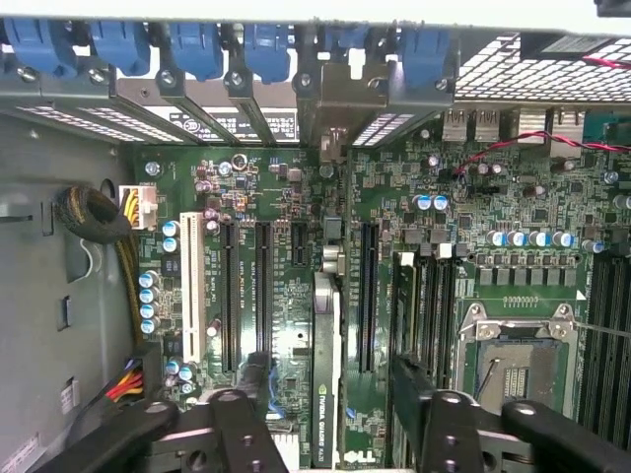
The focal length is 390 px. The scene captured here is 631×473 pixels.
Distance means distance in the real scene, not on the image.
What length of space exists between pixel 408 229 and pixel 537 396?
136 millimetres

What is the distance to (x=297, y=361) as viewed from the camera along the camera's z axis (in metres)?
0.24

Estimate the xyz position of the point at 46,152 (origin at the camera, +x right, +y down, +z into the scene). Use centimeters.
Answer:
(-11.0, -3.7, 15.8)

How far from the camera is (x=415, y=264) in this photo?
22.1 centimetres

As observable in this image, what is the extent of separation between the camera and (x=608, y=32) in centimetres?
7.7

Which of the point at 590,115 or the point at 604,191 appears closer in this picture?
the point at 590,115

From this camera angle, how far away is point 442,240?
0.23 m

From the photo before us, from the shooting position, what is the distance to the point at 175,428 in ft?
0.30

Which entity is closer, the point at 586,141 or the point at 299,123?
the point at 299,123

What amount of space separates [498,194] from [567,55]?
14.0 cm

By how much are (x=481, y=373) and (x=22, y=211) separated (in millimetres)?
253

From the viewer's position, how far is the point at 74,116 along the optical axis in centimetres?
14.2

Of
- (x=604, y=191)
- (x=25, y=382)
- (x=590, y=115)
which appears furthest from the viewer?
(x=604, y=191)

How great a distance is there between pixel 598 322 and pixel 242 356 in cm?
22.1

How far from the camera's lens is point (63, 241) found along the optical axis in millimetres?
171

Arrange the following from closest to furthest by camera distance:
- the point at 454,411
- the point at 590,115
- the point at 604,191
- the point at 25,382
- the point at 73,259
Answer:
1. the point at 454,411
2. the point at 25,382
3. the point at 73,259
4. the point at 590,115
5. the point at 604,191

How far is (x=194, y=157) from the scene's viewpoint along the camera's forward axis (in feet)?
0.73

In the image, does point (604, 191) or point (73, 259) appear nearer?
point (73, 259)

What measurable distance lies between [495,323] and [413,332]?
51 millimetres

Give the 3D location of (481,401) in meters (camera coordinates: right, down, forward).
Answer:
(0.105, 0.101, 0.242)

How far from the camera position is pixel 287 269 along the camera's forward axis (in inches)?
9.10

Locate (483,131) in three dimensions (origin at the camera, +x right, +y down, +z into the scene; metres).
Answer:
(0.092, -0.060, 0.210)

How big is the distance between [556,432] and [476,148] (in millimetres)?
173
